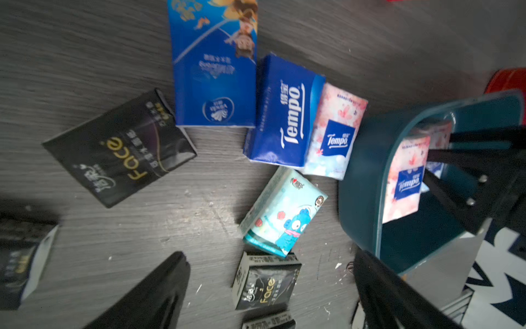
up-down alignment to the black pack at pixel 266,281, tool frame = 9.0 cm down.
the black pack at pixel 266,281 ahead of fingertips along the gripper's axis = 4.6 cm.
